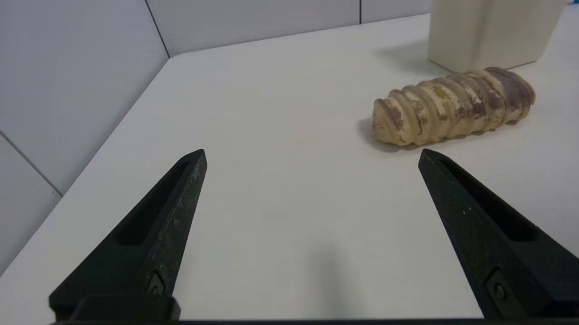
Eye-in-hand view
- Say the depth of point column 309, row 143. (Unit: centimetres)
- about 30.6 cm
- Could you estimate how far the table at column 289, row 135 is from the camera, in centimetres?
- about 32.2 cm
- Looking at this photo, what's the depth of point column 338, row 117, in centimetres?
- about 33.4 cm
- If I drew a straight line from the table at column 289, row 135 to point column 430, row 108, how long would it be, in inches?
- about 5.6 in
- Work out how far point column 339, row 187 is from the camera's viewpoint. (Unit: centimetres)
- about 24.9 cm
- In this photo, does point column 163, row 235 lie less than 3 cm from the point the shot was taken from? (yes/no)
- no
